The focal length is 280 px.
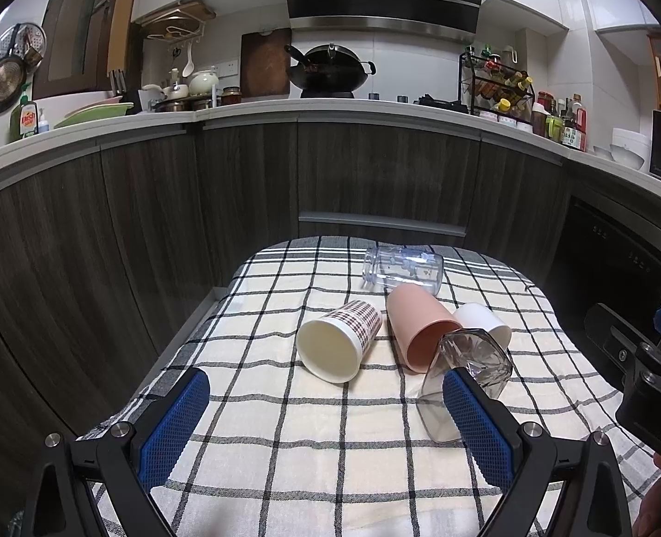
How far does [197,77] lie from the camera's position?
106.3 centimetres

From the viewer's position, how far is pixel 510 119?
0.919 m

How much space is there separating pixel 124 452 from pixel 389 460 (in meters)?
0.219

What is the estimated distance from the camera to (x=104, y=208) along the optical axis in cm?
51.3

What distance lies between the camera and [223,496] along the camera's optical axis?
157mm

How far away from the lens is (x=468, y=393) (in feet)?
0.278

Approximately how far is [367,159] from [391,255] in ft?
1.770

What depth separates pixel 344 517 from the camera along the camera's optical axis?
0.152m

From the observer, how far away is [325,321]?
265 millimetres

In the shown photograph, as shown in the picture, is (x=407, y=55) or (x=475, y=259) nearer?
(x=475, y=259)

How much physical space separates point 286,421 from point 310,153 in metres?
0.810

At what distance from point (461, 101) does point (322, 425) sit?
4.866ft

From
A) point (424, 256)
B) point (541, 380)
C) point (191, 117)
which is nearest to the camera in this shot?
point (541, 380)

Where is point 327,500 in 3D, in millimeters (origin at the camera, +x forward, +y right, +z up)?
(166, -2, -179)

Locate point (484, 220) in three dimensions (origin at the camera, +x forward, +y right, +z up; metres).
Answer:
(0.883, 0.541, 0.179)

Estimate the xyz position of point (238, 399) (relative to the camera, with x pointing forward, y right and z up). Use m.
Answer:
(0.252, -0.093, -0.131)

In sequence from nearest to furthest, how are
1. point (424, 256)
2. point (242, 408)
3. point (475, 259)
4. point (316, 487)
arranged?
point (316, 487) → point (242, 408) → point (424, 256) → point (475, 259)

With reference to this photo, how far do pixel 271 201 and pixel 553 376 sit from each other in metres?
0.923

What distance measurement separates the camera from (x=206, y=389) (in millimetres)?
96

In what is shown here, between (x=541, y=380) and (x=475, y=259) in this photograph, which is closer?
(x=541, y=380)

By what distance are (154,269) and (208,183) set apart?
1.245 ft

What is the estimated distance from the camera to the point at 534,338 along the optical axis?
341 millimetres

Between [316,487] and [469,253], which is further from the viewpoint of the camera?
[469,253]
